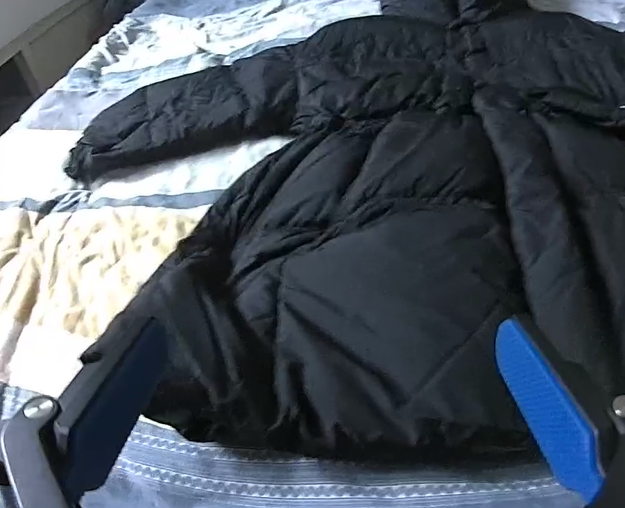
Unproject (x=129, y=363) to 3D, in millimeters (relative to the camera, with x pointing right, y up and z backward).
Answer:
(-43, -27, -92)

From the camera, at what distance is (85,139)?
20.68 inches

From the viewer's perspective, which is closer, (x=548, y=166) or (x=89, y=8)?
(x=548, y=166)

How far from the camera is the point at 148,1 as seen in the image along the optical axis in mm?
1117

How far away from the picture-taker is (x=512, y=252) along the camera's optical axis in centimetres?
23.8

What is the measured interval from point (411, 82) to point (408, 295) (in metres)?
0.30

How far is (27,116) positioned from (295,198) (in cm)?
70.4

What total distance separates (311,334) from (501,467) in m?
0.14

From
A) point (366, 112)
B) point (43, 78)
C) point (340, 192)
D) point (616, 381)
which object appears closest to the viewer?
point (616, 381)

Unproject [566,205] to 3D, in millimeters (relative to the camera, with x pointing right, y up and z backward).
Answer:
(165, 28, -240)

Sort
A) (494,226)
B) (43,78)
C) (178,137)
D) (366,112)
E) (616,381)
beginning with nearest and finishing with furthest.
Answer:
(616,381), (494,226), (366,112), (178,137), (43,78)

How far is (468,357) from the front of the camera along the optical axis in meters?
0.20

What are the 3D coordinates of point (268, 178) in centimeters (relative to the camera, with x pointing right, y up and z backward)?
(-4.2, 7.1, -39.6)

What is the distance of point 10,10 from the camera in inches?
46.85

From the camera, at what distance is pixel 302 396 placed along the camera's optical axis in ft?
0.72

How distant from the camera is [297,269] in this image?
0.28 metres

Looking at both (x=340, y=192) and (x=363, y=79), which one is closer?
(x=340, y=192)

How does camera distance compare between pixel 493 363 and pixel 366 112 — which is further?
pixel 366 112

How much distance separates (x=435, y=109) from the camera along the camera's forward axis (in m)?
0.41

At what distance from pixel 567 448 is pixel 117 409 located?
9.5 cm

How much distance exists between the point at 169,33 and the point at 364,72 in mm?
679

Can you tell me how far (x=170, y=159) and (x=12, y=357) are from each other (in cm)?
32.0

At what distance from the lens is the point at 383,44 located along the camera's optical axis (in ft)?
1.84
